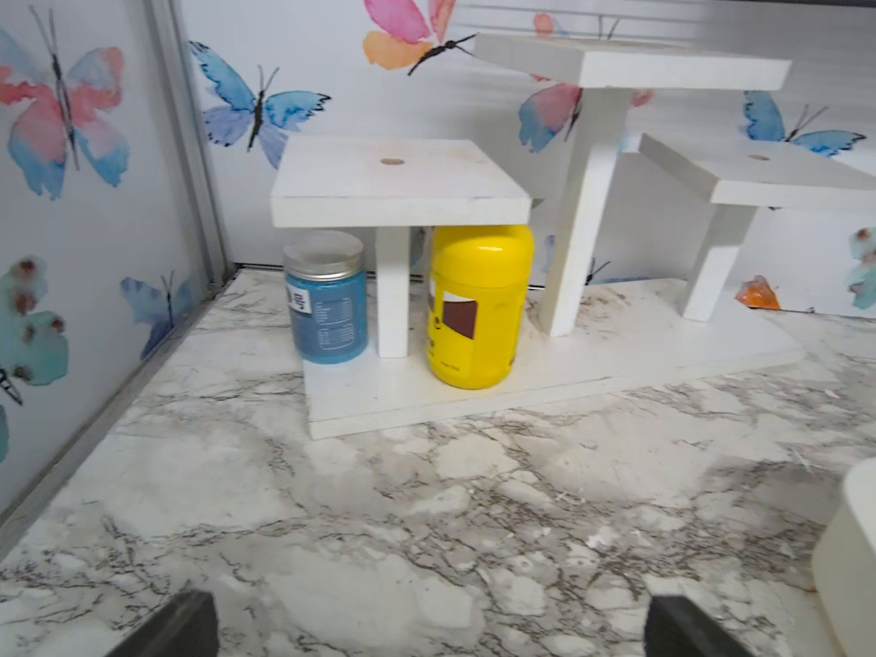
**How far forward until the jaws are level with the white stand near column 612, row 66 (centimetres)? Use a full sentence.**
The axial distance from the jaws to the white stand near column 612, row 66 is 22.4 cm.

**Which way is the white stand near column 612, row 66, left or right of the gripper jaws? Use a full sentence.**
To grasp the white stand near column 612, row 66, the jaws have to slide right.

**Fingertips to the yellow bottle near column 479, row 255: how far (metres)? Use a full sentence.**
The gap from the gripper tips to the yellow bottle near column 479, row 255 is around 0.232 m.

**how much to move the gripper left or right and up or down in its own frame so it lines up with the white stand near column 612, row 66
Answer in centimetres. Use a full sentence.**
The sideways and vertical offset from the gripper's axis to the white stand near column 612, row 66 is 9.8 cm right and 10.5 cm up.

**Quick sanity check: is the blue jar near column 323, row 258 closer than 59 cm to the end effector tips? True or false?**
True

